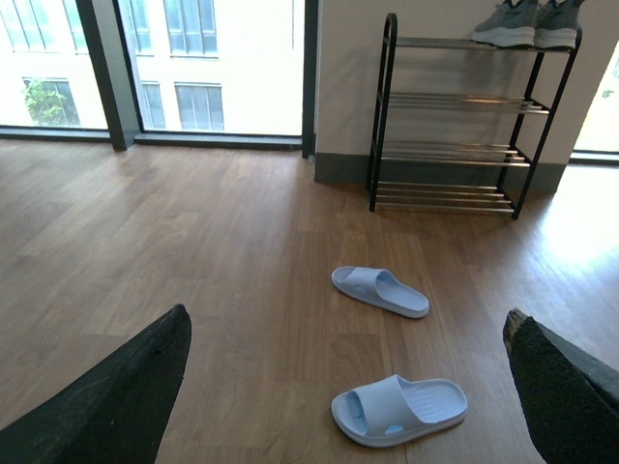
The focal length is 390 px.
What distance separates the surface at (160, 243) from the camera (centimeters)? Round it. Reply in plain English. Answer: Depth: 106cm.
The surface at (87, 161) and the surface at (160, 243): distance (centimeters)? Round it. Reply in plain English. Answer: The distance is about 75cm.
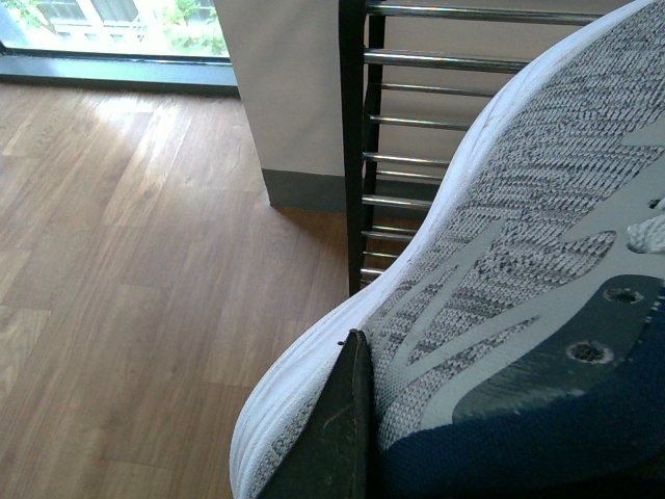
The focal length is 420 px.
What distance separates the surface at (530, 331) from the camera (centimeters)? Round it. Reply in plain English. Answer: Depth: 7cm.
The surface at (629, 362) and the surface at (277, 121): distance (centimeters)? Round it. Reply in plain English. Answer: The distance is about 60cm.
